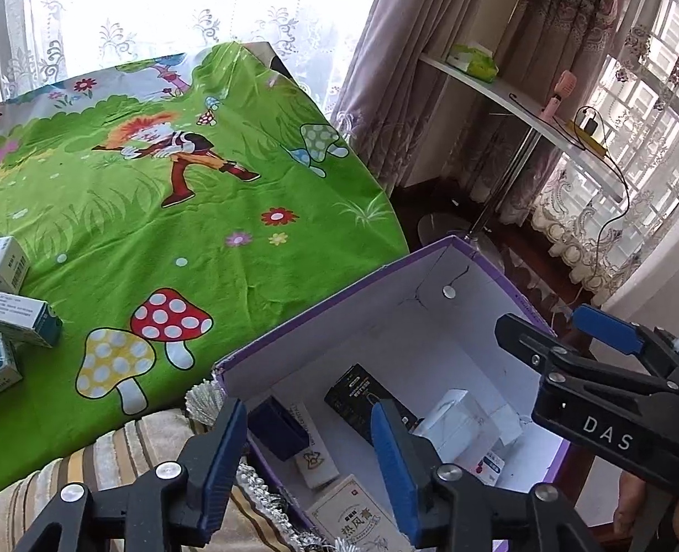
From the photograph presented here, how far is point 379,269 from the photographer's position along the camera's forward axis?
0.991 ft

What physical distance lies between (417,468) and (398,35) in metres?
0.978

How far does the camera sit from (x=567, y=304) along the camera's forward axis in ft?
4.785

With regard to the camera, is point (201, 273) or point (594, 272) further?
point (594, 272)

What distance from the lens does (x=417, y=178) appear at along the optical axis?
149.8 centimetres

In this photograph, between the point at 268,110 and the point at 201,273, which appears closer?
the point at 201,273

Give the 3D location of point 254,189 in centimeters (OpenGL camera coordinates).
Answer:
(-9.0, 9.5, -35.4)

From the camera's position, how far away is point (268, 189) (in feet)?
1.182

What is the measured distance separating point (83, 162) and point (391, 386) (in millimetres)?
473

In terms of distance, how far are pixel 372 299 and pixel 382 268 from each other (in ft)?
0.150

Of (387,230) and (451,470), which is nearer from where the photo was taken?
(451,470)

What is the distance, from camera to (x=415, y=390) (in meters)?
0.361

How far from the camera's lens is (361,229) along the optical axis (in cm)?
33.9

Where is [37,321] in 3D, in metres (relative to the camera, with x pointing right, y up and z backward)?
(-0.205, -0.024, -0.164)

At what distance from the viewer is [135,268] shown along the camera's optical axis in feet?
0.812

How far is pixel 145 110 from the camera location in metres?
0.443

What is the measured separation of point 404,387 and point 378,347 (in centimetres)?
5.5
